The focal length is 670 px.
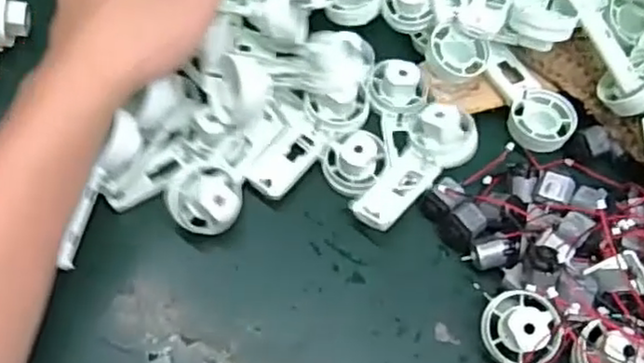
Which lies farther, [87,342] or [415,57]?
[415,57]

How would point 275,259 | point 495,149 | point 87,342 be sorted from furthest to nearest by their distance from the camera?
point 495,149 → point 275,259 → point 87,342

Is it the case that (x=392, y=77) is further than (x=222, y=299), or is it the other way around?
(x=392, y=77)

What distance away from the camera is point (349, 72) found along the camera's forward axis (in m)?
0.409

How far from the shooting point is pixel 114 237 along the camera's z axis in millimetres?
385

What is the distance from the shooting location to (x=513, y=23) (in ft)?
1.358

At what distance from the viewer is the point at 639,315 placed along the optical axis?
1.109ft

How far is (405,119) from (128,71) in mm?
178

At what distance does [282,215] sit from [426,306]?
0.100 m

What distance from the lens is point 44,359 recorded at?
13.32 inches

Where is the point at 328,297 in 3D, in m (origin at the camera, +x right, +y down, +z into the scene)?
(0.004, 0.065, 0.379)

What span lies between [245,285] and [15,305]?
0.122 metres

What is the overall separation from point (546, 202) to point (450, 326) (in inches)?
3.61

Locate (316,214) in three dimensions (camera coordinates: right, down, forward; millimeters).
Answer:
(-3, 20, 404)

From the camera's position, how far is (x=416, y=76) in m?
0.426

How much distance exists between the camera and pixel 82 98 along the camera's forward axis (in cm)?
32.6

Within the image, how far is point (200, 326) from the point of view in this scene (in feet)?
1.204

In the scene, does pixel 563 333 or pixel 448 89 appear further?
pixel 448 89

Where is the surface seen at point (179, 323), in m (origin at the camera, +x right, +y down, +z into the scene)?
(-0.078, 0.077, 0.366)

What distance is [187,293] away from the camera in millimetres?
376

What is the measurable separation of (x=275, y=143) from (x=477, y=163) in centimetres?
12.8

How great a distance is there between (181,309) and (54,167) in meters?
0.105

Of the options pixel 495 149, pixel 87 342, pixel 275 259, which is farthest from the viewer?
pixel 495 149
